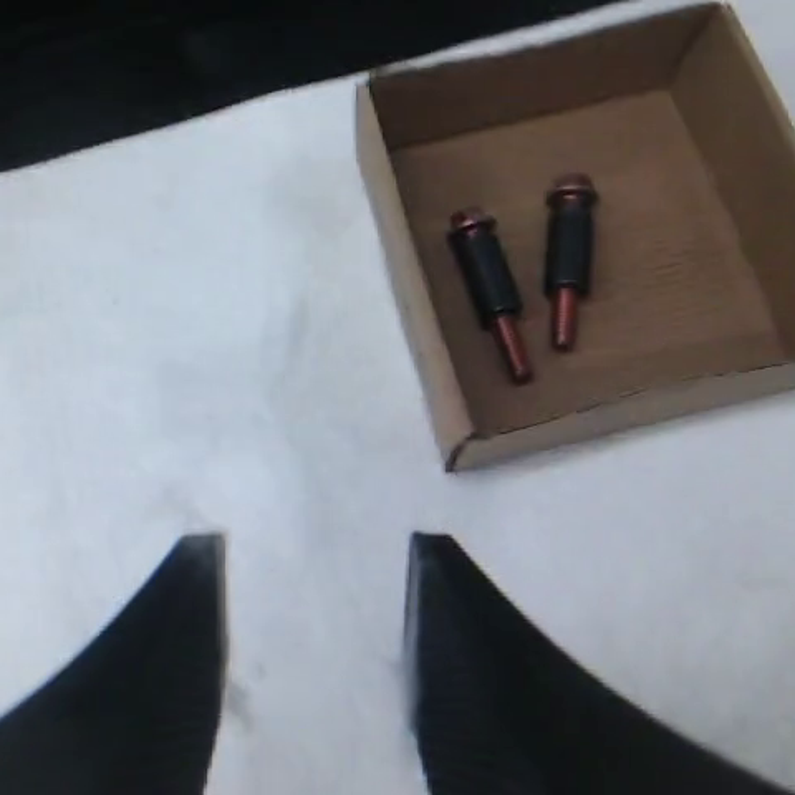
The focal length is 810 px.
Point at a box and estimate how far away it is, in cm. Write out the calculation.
Pixel: (403, 249)
Edges: (560, 40), (656, 422)
Size in pixels = sqrt((656 - 560)^2 + (422 - 40)^2) = 394 px
Actual size: about 14.8 cm
Distance from the camera = focal length * actual size / size in pixels = 810 * 14.8 / 394 = 30.4 cm
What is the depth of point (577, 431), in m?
0.29
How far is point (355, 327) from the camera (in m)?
0.34
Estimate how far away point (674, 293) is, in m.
0.32
